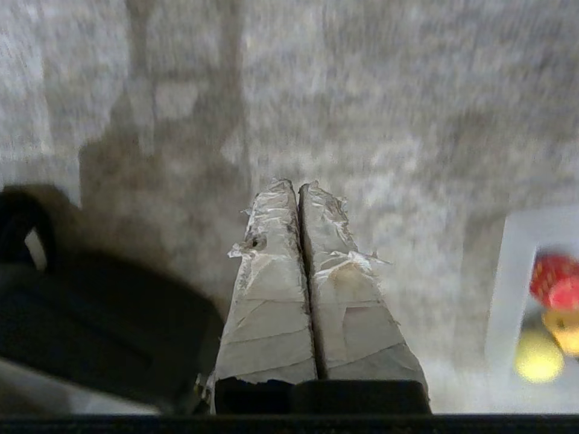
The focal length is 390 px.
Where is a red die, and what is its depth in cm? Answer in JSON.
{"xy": [562, 281], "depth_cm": 45.3}
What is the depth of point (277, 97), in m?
0.398
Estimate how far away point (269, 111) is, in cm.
40.6
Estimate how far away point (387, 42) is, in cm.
36.7
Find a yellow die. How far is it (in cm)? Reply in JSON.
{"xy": [575, 331], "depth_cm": 47.4}
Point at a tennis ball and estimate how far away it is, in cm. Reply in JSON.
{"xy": [537, 359], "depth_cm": 49.3}
